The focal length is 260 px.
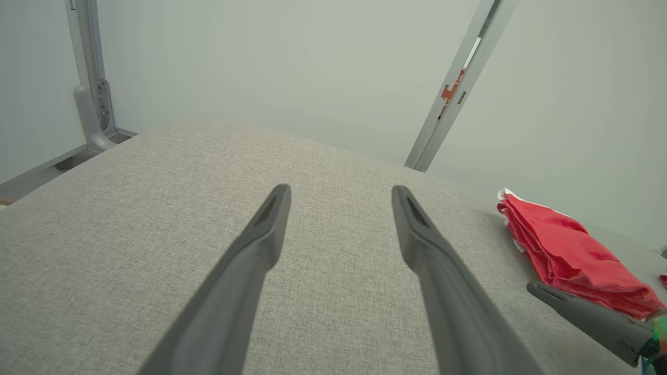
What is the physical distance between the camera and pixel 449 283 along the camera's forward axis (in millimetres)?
65

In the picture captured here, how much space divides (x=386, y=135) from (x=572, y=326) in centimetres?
59.4

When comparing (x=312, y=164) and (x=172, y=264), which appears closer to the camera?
(x=172, y=264)

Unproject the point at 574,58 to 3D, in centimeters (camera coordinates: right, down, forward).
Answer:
(60.5, -30.1, 60.6)

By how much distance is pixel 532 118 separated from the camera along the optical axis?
2.264ft

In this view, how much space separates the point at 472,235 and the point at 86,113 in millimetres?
985

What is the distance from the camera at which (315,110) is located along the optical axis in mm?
748

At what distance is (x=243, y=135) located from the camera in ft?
1.39

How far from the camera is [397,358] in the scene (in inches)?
7.34

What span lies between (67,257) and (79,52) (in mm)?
747

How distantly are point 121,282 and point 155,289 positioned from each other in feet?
0.08

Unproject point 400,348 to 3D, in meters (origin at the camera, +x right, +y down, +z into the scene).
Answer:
(0.052, 0.132, 0.192)

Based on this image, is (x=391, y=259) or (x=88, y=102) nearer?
(x=391, y=259)

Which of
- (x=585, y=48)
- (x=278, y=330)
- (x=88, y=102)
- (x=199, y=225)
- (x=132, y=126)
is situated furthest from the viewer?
(x=132, y=126)

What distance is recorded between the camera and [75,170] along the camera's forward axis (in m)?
0.28

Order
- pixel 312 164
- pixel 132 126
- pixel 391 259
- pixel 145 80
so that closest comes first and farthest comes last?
pixel 391 259, pixel 312 164, pixel 145 80, pixel 132 126

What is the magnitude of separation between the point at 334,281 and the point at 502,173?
0.77 metres

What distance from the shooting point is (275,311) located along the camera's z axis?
0.19 meters

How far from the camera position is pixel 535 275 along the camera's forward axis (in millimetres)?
297

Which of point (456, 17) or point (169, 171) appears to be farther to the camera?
point (456, 17)

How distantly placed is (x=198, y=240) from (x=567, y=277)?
1.208ft

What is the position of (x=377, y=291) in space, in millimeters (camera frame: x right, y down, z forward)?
(39, 102, 226)

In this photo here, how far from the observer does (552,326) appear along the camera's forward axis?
9.45 inches
